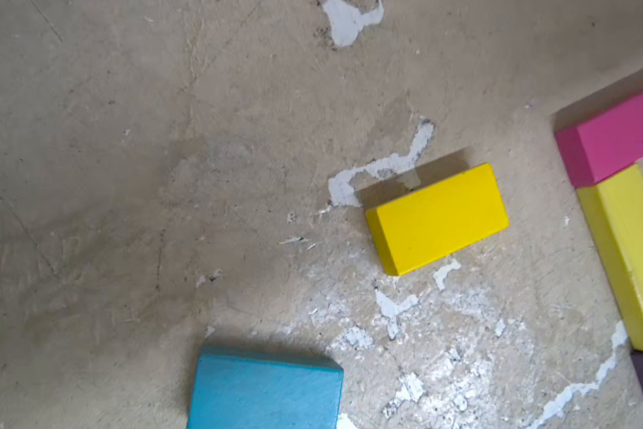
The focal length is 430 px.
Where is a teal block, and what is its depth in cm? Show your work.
Location: (263, 395)
Edges: (192, 385), (340, 399)
Size in pixels = √((340 - 192)² + (399 - 385)²) = 149 px
Actual size ≈ 5.9 cm
Depth = focal length · actual size / size in pixels = 430 · 5.9 / 149 = 17.0 cm
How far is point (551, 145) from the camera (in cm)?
22.2
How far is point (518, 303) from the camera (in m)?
0.215
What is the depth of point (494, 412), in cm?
21.0
